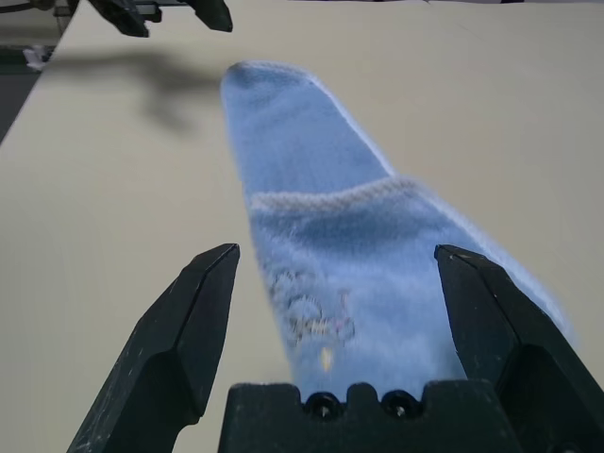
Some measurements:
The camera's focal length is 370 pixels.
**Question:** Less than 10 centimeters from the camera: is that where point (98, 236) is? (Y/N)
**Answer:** N

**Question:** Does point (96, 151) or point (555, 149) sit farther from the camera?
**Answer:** That's point (555, 149).

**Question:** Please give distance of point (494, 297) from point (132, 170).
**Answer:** About 24.5 centimeters.

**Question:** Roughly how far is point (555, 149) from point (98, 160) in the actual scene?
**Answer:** Close to 37.8 centimeters.

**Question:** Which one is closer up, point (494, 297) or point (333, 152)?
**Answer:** Point (494, 297) is nearer.

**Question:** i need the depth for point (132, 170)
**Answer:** It's about 26.2 centimeters away.

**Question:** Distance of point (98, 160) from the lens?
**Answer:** Around 26.8 centimeters.

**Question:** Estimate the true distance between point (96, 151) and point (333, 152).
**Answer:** They're about 17.7 centimeters apart.

